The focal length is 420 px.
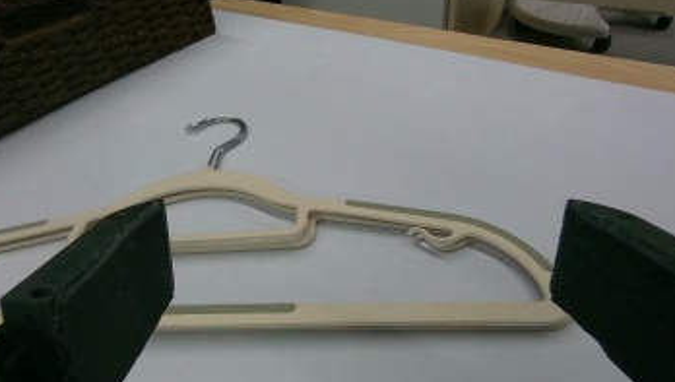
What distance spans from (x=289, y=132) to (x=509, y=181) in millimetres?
170

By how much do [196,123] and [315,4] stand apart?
1499 millimetres

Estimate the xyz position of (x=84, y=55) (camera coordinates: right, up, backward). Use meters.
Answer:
(-0.252, 0.135, -0.407)

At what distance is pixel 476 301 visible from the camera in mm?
215

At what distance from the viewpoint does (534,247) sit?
23.8 centimetres

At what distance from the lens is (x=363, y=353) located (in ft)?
0.655

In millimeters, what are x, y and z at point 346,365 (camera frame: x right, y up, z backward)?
(4, -81, -196)

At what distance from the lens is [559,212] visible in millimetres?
256

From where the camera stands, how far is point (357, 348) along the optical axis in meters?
0.202

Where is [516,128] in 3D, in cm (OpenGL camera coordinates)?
(13.6, 4.7, -32.3)

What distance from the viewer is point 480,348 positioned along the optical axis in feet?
0.649

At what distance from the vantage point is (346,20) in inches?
22.47

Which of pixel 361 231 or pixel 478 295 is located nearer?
pixel 478 295

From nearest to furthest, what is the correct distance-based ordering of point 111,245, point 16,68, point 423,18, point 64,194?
point 111,245
point 64,194
point 16,68
point 423,18

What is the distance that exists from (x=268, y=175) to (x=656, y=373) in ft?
0.853

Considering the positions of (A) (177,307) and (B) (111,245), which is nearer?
(B) (111,245)

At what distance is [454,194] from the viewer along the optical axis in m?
0.275

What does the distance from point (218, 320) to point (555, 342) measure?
0.163 metres

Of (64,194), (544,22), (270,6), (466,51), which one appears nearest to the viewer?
(64,194)

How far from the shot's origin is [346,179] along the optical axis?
295mm

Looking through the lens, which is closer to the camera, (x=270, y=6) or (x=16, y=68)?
(x=16, y=68)

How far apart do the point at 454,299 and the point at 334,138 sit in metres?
0.164
